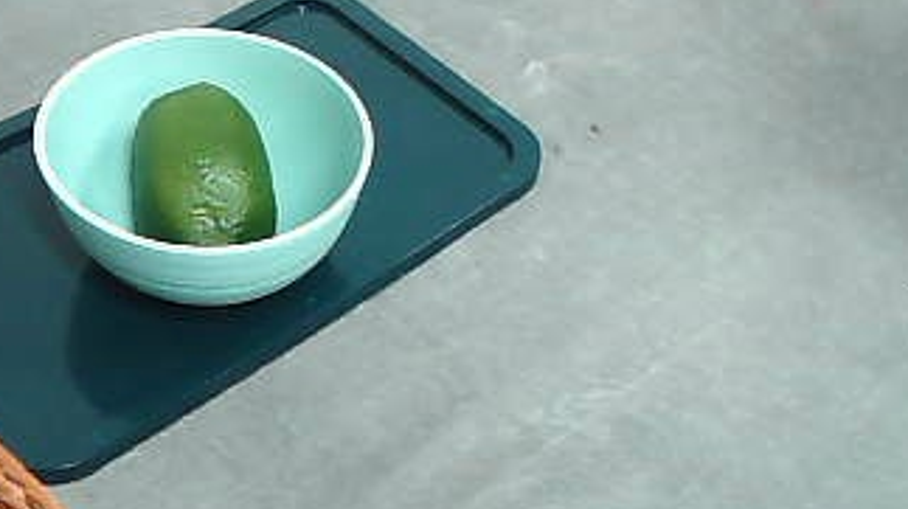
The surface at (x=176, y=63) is 0.051 meters above the table.
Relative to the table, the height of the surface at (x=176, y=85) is 0.045 meters.
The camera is 0.372 meters above the table.
